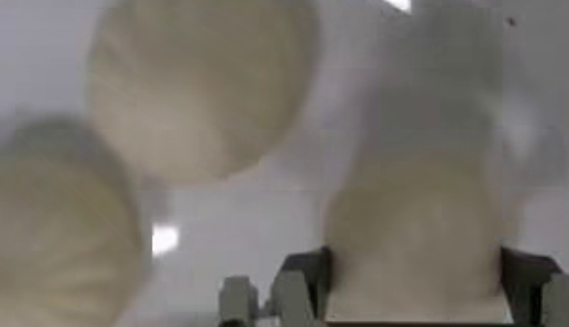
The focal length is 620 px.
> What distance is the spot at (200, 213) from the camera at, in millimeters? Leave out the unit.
290
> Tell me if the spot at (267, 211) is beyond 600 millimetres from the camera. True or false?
false
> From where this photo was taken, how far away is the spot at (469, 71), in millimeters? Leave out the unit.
284
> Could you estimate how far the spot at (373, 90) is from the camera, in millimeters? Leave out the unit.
284
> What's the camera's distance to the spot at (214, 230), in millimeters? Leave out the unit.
291
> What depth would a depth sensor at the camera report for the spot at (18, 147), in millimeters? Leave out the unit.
287
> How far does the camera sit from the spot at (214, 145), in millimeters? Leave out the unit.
275
